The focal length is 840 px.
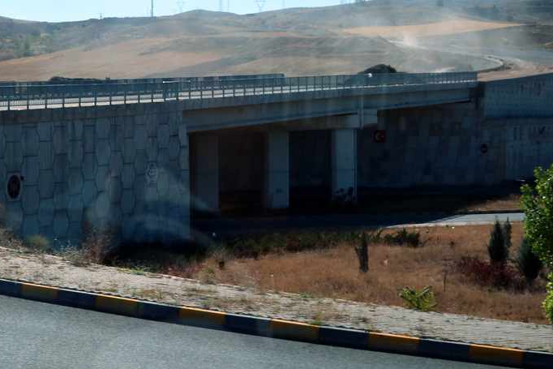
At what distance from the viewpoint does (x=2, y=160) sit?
80.3ft

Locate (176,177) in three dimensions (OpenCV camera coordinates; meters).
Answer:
(-3.97, -0.30, 33.11)

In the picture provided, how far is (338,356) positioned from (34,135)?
59.3 ft

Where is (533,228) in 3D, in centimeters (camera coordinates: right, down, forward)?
(415, 69, 1379)

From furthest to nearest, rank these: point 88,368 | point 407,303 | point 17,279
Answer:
point 407,303 > point 17,279 > point 88,368

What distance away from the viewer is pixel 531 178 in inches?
2460

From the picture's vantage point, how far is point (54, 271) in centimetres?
1271

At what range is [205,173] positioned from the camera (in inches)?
1585

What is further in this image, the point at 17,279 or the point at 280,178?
the point at 280,178

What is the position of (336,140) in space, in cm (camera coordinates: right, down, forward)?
(347, -259, 4922)

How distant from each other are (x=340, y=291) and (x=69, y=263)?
29.4 ft

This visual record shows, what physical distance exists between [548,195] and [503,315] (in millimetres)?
4622

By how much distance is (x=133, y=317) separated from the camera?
10812 millimetres

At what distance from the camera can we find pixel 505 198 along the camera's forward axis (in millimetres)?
50113

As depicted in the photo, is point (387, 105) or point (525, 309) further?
point (387, 105)

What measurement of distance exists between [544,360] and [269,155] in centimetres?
3492

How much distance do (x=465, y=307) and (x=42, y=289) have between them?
34.8 feet

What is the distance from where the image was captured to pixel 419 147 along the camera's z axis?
193ft

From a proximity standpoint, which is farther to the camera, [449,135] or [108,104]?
[449,135]

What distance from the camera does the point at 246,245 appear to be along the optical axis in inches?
1209

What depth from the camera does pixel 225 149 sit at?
49.2m

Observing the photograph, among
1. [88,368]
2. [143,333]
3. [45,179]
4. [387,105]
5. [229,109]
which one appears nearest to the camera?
[88,368]

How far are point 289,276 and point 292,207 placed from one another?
23919 millimetres
